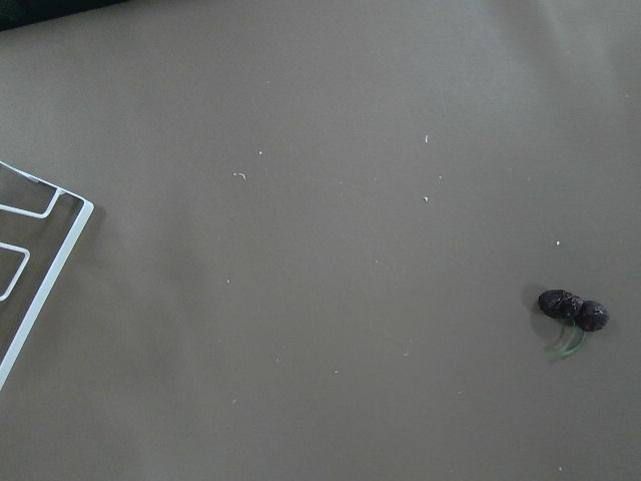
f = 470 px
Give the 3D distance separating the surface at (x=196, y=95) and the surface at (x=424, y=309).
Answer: About 10.6 inches.
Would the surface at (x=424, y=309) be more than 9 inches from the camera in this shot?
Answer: Yes.
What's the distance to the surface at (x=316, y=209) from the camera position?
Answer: About 15.6 inches.
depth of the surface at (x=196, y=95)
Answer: About 16.2 inches.
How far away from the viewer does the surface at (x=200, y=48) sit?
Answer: About 16.6 inches.
